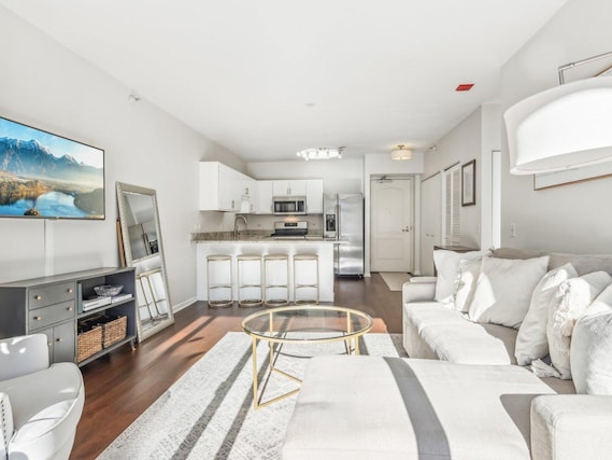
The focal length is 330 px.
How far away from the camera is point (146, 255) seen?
362 centimetres

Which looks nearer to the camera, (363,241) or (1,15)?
(1,15)

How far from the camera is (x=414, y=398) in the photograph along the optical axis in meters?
1.27

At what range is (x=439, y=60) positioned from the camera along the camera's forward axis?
2.91 m

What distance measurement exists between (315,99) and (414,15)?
1672 millimetres

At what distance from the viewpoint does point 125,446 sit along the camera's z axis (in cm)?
170

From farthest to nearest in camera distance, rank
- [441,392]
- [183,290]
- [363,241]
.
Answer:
[363,241] → [183,290] → [441,392]

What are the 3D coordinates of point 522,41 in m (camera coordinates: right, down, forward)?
(1.70, -1.48, 2.59)

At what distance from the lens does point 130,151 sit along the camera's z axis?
3.52 meters

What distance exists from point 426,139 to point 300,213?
2.89m

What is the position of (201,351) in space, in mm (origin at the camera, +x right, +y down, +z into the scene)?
(-927, 1084, 3001)

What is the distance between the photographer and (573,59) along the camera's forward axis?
2146mm

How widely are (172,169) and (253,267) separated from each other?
1777 millimetres

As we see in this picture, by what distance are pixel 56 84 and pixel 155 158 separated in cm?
136

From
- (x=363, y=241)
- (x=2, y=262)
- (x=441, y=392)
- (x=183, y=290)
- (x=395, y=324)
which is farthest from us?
(x=363, y=241)

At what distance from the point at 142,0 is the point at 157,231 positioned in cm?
233

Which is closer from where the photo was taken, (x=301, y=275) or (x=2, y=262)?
(x=2, y=262)

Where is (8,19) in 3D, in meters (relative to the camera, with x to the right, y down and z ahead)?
(-1.98, -1.39, 2.27)

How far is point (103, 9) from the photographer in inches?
87.8

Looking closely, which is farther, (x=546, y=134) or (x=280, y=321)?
(x=280, y=321)

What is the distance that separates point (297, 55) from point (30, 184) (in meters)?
2.20

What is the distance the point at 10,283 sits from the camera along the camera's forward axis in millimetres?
2154

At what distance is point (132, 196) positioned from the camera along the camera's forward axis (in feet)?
11.4
